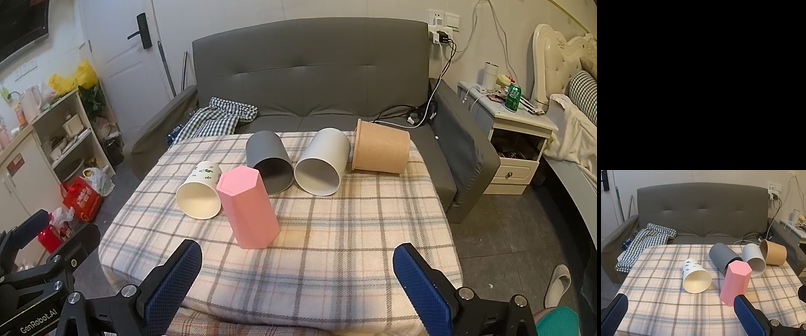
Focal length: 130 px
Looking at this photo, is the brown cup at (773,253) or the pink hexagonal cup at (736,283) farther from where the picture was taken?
the brown cup

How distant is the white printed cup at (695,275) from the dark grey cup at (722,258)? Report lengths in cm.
9.7 cm

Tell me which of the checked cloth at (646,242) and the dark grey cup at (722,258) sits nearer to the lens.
the dark grey cup

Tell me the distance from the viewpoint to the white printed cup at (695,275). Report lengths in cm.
32.2 cm

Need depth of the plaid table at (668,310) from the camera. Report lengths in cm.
27.4 cm

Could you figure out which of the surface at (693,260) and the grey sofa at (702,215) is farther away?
the grey sofa at (702,215)

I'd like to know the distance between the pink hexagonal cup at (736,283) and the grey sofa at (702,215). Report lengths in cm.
86.8 cm

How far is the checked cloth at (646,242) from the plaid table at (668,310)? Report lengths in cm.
70.4 cm

